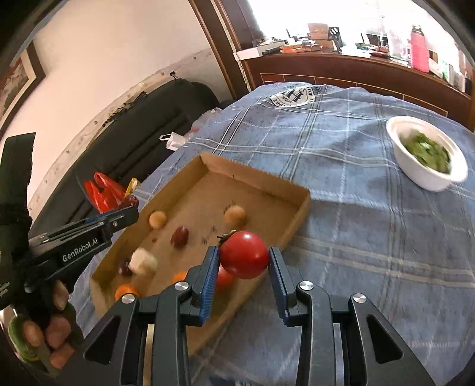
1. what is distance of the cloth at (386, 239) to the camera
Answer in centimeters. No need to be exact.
~15 centimeters
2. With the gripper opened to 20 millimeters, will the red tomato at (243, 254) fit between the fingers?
nope
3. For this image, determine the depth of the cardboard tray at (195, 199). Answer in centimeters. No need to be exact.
~28 centimeters
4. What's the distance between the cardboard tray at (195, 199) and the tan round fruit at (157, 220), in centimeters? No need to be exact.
~7 centimeters
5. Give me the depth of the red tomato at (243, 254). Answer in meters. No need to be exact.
~0.11 meters
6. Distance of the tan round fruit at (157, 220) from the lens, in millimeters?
~260 millimeters
